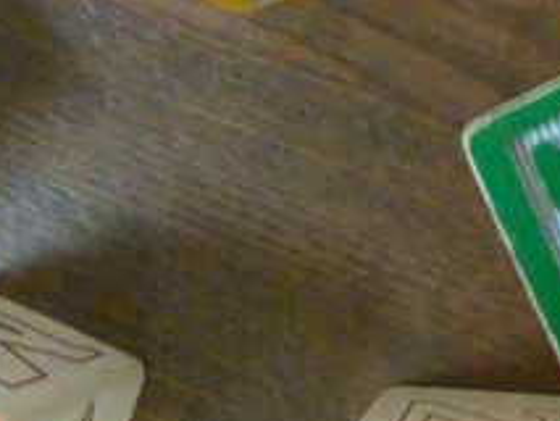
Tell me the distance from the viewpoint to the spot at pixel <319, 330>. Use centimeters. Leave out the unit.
11.4

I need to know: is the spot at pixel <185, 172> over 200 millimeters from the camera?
no

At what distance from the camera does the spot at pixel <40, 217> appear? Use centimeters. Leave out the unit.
12.6

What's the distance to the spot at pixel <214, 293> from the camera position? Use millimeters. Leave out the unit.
118

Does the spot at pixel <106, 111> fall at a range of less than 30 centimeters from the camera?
yes

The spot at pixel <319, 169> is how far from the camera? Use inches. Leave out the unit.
4.5

